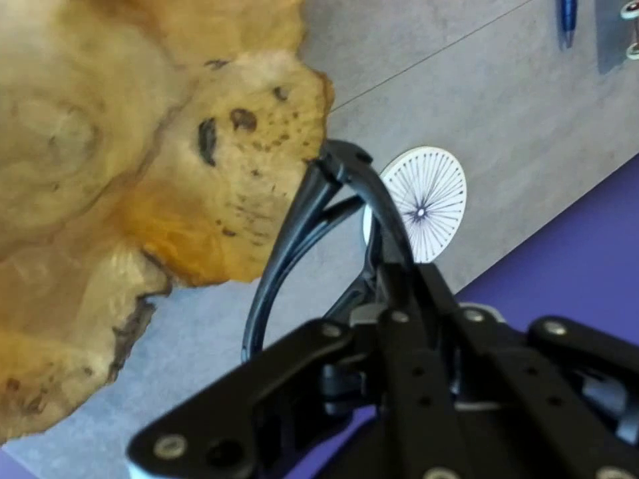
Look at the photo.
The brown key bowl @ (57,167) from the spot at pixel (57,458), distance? 0.187 meters.
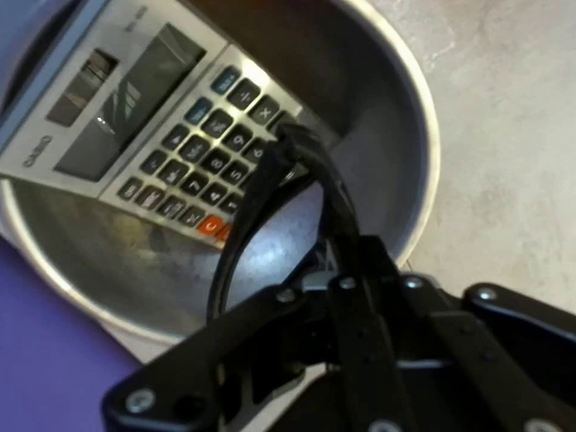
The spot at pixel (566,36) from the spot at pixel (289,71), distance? 0.169 meters.
